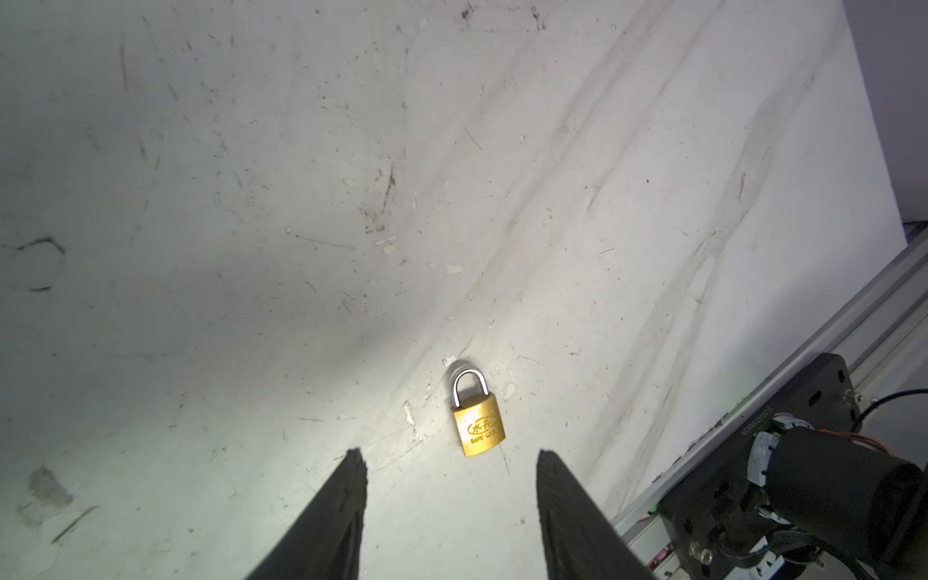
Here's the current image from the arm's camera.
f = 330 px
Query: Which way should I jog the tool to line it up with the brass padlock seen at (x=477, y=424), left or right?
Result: The lateral correction needed for the brass padlock seen at (x=477, y=424) is to the right.
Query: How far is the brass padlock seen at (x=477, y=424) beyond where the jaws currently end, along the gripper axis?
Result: Moving straight along its axis, the tool tip reaches the level of the brass padlock seen at (x=477, y=424) after 6.1 cm.
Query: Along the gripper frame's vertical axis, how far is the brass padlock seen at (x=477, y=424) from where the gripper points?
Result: The up/down move of the end effector in its own frame that lines it up with the brass padlock seen at (x=477, y=424) is 5.0 cm down.
